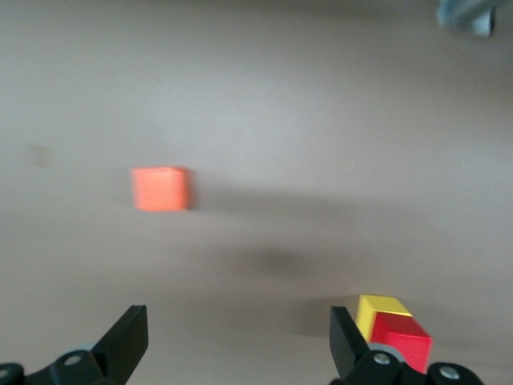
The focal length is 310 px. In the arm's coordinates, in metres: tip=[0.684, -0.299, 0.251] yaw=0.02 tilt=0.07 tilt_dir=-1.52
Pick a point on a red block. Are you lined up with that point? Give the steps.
Red block: at (396, 330)
Going straight down, the gripper lands at: (250, 213)
Offset right in the image ≈ 0.163 m
Offset up in the image ≈ -0.119 m
Image right, in the arm's axes = (cos(yaw), sin(yaw)) = (cos(0.02), sin(0.02)) = (1.000, 0.020)
Image up, in the arm's axes = (-sin(yaw), cos(yaw)) = (-0.020, 1.000)
Move = offset right × image right + offset up × image up = 0.163 × (1.000, 0.020) + (-0.119) × (-0.020, 1.000) = (0.165, -0.116) m
Goal = tip + move = (0.684, -0.299) + (0.165, -0.116) = (0.849, -0.415) m
Distance to move = √(0.165² + (-0.116)²) = 0.202 m
Lined up (within 0.02 m)? 0.202 ≥ 0.02, so no
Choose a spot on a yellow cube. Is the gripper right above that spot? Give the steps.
Yellow cube: at (371, 304)
Going straight down, the gripper lands at: (250, 213)
Offset right in the image ≈ 0.156 m
Offset up in the image ≈ -0.118 m
Image right, in the arm's axes = (cos(yaw), sin(yaw)) = (cos(0.02), sin(0.02)) = (1.000, 0.020)
Image up, in the arm's axes = (-sin(yaw), cos(yaw)) = (-0.020, 1.000)
Move = offset right × image right + offset up × image up = 0.156 × (1.000, 0.020) + (-0.118) × (-0.020, 1.000) = (0.158, -0.115) m
Goal = tip + move = (0.684, -0.299) + (0.158, -0.115) = (0.842, -0.414) m
Distance to move = √(0.158² + (-0.115)²) = 0.195 m
Lined up (within 0.02 m)? 0.195 ≥ 0.02, so no
